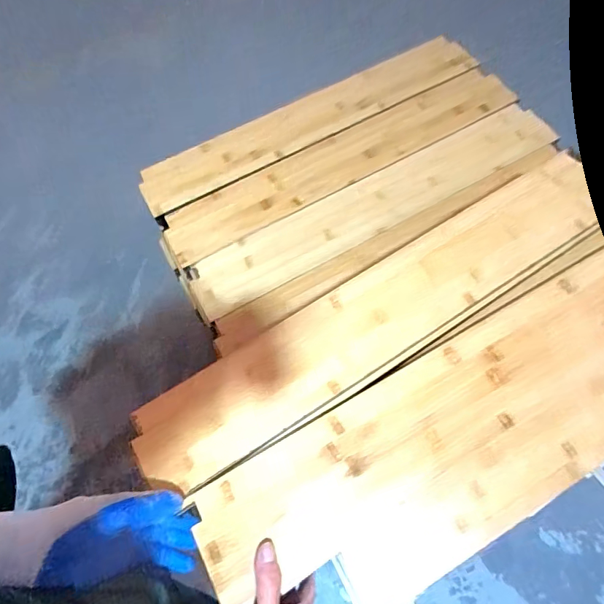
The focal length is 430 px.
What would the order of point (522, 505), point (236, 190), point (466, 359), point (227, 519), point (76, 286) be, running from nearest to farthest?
1. point (227, 519)
2. point (466, 359)
3. point (522, 505)
4. point (236, 190)
5. point (76, 286)

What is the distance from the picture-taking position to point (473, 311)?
549 millimetres

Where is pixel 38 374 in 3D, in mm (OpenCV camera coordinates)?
(-906, 249, 1492)

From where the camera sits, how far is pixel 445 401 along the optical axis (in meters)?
0.494

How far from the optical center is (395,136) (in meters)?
0.849

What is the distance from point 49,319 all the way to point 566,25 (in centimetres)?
175.6

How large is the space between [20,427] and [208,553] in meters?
1.241

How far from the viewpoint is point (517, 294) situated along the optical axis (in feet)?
1.818

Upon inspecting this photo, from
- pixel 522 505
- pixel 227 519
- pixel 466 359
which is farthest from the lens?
pixel 522 505

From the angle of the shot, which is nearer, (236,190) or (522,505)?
(522,505)

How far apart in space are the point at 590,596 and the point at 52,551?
137.0cm

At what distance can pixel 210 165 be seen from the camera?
852 millimetres

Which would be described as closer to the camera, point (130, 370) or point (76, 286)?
point (130, 370)

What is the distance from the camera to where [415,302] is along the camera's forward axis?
551 mm

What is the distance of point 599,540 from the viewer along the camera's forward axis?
119.6 centimetres

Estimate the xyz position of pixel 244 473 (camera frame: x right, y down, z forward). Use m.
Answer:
(-0.063, 0.187, 0.471)

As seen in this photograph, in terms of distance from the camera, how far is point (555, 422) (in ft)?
2.005

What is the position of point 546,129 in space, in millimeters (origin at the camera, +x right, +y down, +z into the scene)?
(482, -341, 858)

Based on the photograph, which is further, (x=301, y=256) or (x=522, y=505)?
(x=301, y=256)

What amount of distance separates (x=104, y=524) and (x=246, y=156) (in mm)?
677

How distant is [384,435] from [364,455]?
3.2 cm

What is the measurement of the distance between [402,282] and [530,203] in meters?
0.225

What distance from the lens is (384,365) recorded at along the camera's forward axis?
1.718ft
